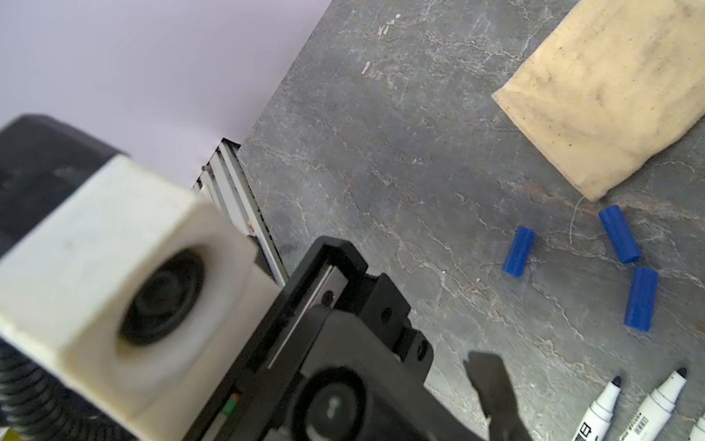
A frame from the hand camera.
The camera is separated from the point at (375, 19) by 0.518m.
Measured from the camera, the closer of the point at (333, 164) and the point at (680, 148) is the point at (680, 148).
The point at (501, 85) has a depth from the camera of 0.353m.
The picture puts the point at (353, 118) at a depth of 0.498m.
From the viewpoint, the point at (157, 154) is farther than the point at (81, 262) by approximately 0.637m.
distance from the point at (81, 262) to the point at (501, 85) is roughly 0.350m
